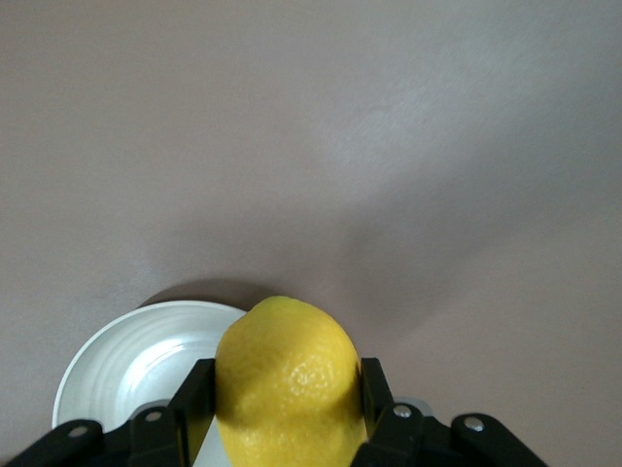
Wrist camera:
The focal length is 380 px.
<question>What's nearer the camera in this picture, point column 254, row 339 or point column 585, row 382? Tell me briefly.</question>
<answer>Point column 254, row 339 is nearer.</answer>
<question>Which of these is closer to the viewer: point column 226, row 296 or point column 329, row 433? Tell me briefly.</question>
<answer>point column 329, row 433</answer>
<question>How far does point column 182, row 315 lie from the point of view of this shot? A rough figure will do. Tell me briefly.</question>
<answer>Approximately 0.25 metres.</answer>
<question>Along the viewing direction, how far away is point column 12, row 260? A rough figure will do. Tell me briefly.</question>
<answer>Maybe 0.27 metres.</answer>
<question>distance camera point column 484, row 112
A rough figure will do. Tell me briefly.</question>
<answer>That's 0.25 metres.</answer>
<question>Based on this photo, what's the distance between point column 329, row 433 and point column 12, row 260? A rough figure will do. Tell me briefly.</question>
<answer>About 0.27 metres apart.</answer>
